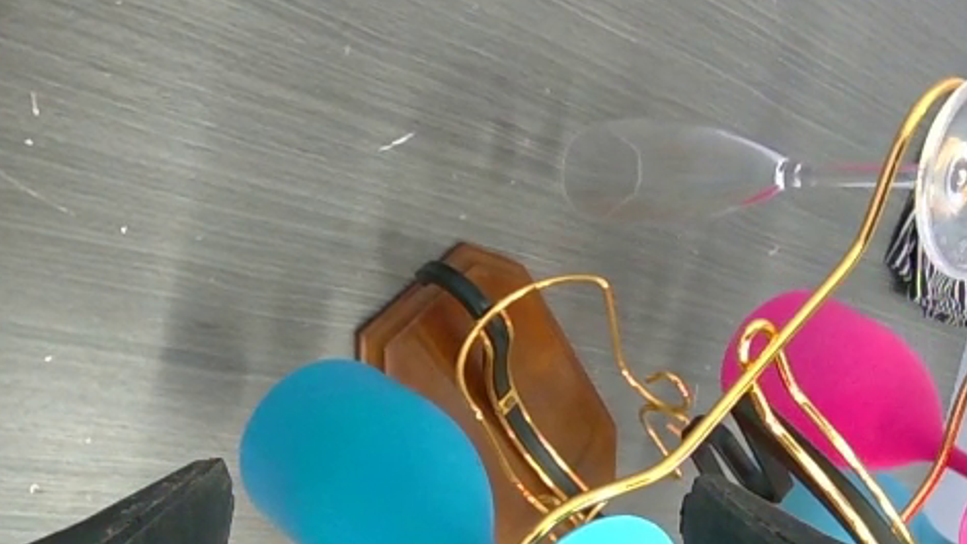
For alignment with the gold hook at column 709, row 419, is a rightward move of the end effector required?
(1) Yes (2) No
(1)
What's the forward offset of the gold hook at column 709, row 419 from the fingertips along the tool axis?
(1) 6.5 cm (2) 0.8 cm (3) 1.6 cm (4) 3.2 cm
(1)
